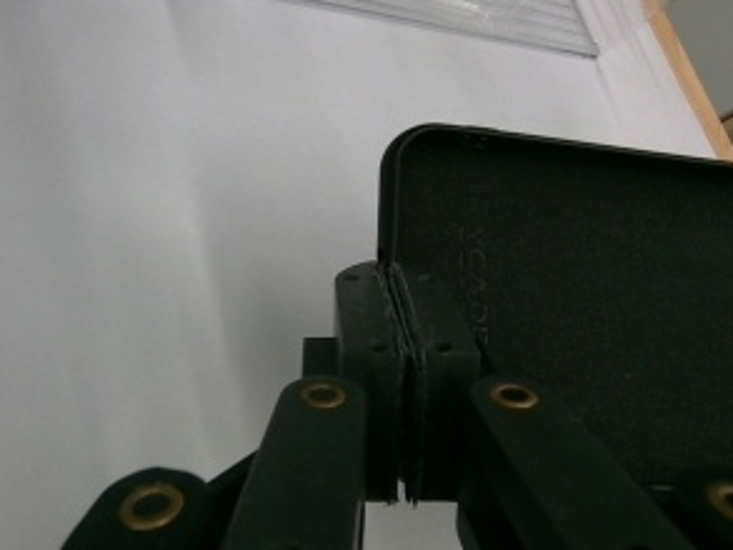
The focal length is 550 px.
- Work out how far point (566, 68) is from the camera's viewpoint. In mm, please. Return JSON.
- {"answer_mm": 320}
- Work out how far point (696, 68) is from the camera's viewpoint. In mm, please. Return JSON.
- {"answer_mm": 1313}
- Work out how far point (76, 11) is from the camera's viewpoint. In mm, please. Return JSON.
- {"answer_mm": 170}
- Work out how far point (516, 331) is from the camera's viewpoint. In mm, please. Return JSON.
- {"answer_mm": 103}
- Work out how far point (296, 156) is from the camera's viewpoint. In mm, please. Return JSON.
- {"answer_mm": 196}
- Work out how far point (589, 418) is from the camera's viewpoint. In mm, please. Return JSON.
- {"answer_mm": 102}
